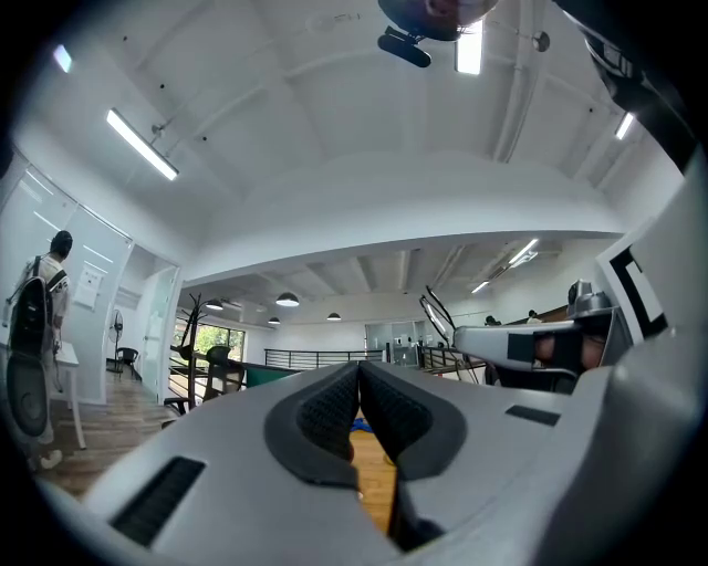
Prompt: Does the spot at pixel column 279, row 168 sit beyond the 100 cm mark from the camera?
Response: yes

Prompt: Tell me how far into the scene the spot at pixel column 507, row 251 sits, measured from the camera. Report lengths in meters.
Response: approximately 3.429 m

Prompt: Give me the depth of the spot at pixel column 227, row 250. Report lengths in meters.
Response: approximately 2.027 m

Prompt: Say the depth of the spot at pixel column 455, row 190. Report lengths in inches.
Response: approximately 60.6 in

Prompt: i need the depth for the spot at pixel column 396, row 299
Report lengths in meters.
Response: approximately 5.766 m

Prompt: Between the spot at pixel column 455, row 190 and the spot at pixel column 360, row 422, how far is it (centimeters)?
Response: approximately 222.0 cm

